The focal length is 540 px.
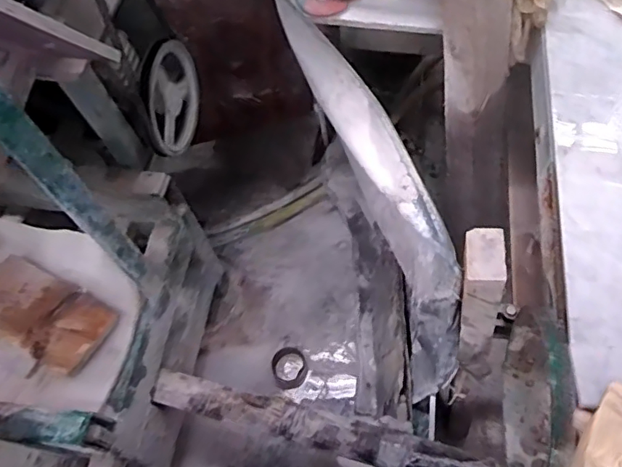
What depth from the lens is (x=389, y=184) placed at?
82.4 cm

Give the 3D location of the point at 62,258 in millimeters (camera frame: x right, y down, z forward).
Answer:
(-427, 45, 1047)

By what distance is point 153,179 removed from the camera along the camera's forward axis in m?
1.036

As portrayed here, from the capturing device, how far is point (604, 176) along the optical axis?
642 mm

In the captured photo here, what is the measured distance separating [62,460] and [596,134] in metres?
0.921

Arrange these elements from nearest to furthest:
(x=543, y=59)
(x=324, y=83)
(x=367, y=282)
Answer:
(x=543, y=59) < (x=324, y=83) < (x=367, y=282)

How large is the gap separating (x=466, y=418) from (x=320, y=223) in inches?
25.11

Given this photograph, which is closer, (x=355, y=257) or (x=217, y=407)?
(x=217, y=407)

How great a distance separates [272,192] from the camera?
1550mm

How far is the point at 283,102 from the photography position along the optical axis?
1.558 meters

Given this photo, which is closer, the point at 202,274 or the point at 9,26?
the point at 9,26

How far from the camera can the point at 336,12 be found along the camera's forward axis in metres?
0.942

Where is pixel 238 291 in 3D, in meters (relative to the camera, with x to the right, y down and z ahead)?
(-0.175, 0.149, 1.438)

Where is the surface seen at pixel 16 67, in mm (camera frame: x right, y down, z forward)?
(-388, -224, 813)

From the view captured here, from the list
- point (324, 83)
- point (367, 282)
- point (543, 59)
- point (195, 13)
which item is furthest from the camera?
point (367, 282)

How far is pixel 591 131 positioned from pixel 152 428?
0.916m

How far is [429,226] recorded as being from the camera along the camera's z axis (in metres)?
0.756

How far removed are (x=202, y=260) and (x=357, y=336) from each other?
40.8 cm

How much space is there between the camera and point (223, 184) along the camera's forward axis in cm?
154.6

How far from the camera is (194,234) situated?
1180 millimetres

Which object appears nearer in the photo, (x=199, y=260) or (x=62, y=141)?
(x=62, y=141)

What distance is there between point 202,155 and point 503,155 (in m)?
0.889

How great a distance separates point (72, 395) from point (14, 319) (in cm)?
16.7
